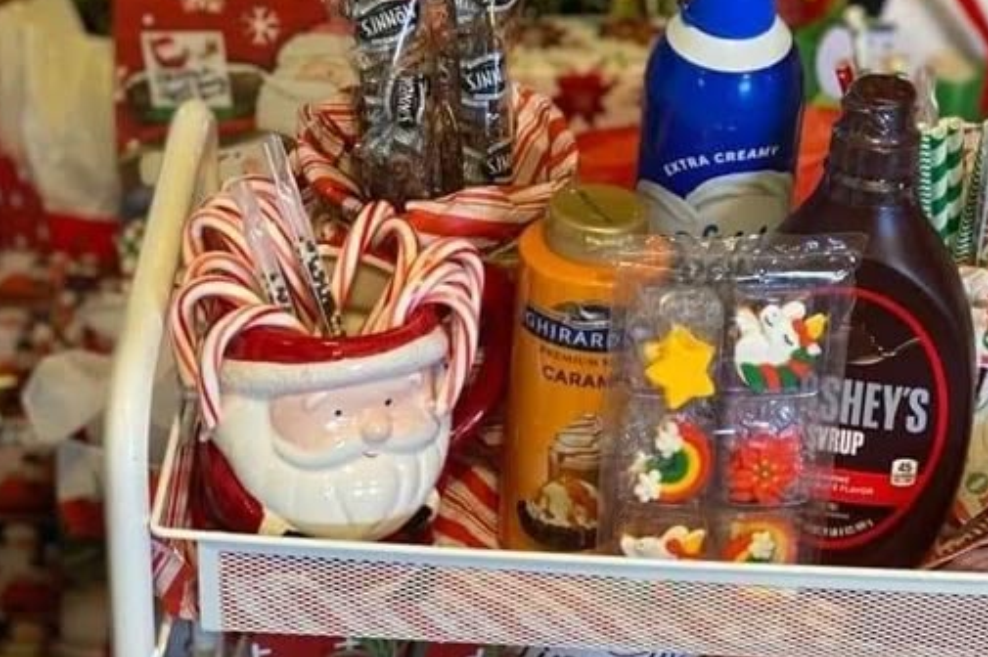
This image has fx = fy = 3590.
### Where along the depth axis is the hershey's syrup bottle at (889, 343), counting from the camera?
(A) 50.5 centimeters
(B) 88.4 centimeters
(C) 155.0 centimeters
(C)

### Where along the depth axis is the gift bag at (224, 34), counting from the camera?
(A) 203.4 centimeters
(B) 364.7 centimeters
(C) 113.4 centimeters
(A)

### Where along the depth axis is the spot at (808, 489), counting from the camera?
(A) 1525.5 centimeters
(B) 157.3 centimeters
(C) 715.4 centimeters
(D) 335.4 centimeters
(B)

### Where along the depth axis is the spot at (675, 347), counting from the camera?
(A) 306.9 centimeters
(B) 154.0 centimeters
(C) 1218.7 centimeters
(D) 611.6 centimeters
(B)

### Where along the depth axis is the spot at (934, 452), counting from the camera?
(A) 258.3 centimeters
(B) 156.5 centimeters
(B)

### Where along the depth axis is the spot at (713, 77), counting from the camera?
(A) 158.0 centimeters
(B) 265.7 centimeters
(A)

